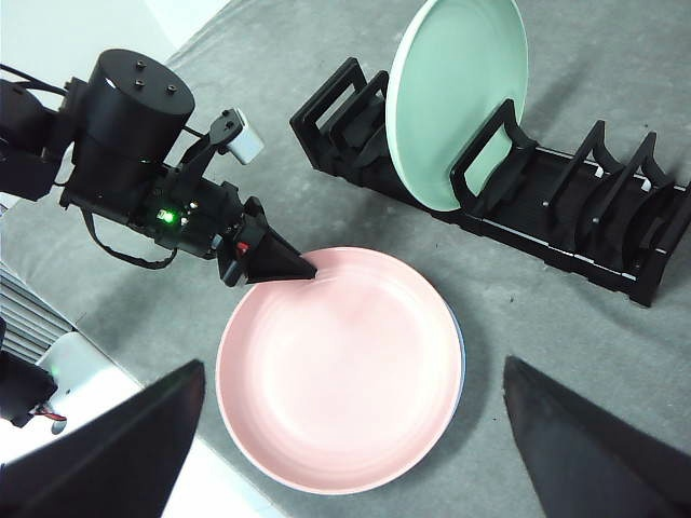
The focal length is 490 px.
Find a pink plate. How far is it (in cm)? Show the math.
Pixel: (339, 367)
Opposite edges: (235, 439), (445, 305)
Apparent size = √((445 − 235)² + (439 − 305)²) = 249 px
Actual size ≈ 21.1 cm
Distance = focal length × actual size / apparent size = 490 × 21.1 / 249 = 41.5 cm
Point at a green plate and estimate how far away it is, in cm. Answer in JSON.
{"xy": [461, 54], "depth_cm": 43.9}
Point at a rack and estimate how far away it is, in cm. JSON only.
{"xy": [606, 220], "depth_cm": 39.0}
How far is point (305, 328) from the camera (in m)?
0.475
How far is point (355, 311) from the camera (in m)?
0.471
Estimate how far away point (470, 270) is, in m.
0.469
